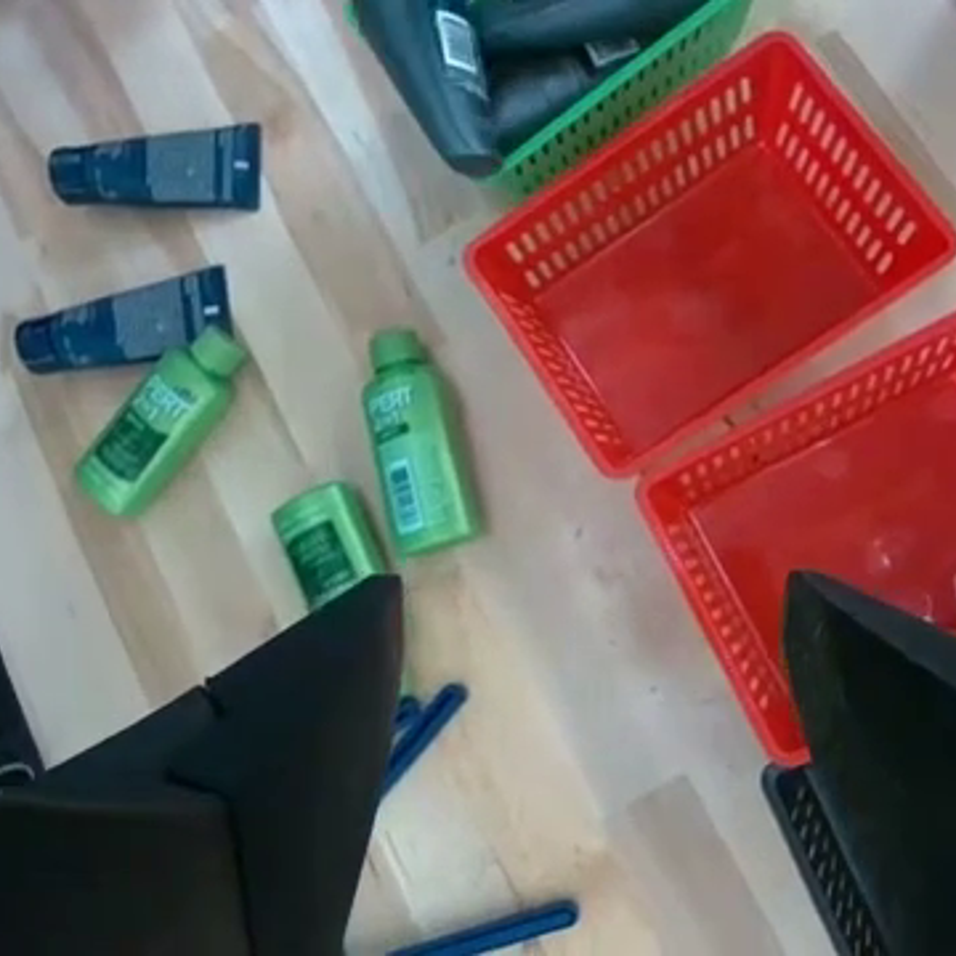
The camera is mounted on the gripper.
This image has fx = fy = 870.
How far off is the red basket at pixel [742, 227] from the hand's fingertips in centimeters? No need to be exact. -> 31 cm
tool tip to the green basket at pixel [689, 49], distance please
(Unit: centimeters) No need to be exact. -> 31 cm
